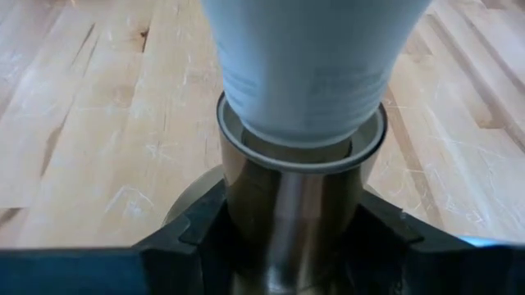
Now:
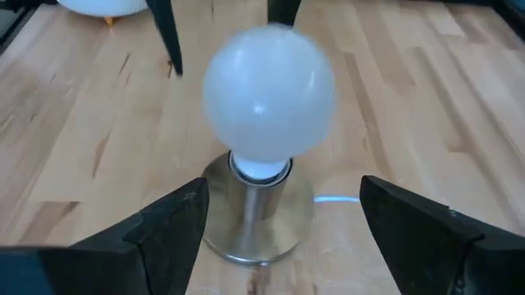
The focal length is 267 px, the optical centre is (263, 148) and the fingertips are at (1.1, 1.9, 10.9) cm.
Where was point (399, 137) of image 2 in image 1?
[422, 113]
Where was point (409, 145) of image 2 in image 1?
[434, 122]
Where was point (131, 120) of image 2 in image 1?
[94, 104]
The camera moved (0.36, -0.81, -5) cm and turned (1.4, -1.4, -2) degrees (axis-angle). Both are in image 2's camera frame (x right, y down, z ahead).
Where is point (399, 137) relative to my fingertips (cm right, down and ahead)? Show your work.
In image 1: (422, 113)
Lens distortion: small
Corrected for the turn = (422, 113) rotated by (-1.4, 1.4, 2) degrees = (432, 125)
Disparity in x = 432 - 399 = 33 px
Pixels from centre = 432 - 263 = 169 px
Depth = (focal length * move right - pixels from centre * move ahead) / disparity = (267 * 0.36 - 169 * (-5)) / 33 = (96.12 - (-845)) / 33 = 941.12 / 33 = 28.5 cm
Right of the camera: about 14.6 cm
Down from the camera: about -1.3 cm
Offset = (right, down, depth) - fingertips = (14.6, -1.3, 28.5) - (1.1, 1.9, 10.9) = (13.5, -3.2, 17.6) cm
Would closing now pinch that exact spot? no
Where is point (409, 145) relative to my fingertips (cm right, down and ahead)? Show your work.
In image 1: (434, 122)
Lens distortion: small
Corrected for the turn = (434, 122) rotated by (-1.4, 1.4, 2) degrees = (444, 134)
Disparity in x = 444 - 409 = 35 px
Pixels from centre = 444 - 263 = 181 px
Depth = (focal length * move right - pixels from centre * move ahead) / disparity = (267 * 0.36 - 181 * (-5)) / 35 = (96.12 - (-905)) / 35 = 1001.12 / 35 = 28.6 cm
Right of the camera: about 15.8 cm
Down from the camera: about -0.4 cm
Offset = (right, down, depth) - fingertips = (15.8, -0.4, 28.6) - (1.1, 1.9, 10.9) = (14.7, -2.3, 17.7) cm
Would closing now pinch that exact spot? no
